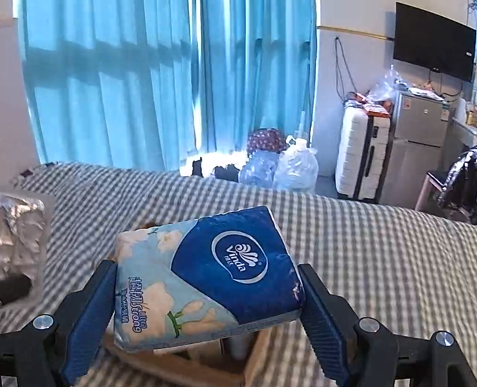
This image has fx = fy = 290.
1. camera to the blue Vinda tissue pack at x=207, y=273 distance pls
~10.3cm
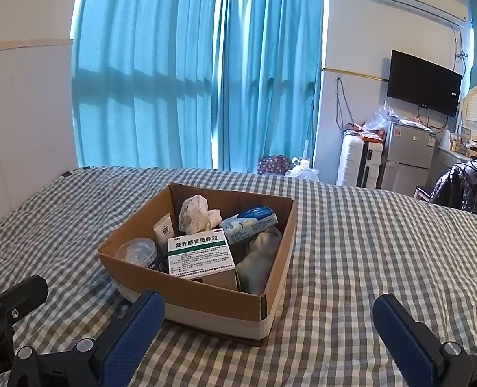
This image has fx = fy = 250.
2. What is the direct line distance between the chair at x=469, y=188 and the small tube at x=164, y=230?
~137.7cm
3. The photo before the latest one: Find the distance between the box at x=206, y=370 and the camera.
~24.3cm
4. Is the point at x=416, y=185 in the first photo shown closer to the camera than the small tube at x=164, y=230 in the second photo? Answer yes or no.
No
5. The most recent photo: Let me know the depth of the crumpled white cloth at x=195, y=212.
~32.9cm
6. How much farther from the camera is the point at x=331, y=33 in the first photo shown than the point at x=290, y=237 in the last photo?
145.9cm
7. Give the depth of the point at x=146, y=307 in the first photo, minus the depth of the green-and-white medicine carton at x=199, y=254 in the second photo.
-19.4cm
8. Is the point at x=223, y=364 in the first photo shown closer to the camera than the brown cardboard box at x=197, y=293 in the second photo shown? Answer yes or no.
No
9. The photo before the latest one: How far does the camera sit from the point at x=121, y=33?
~112.6cm
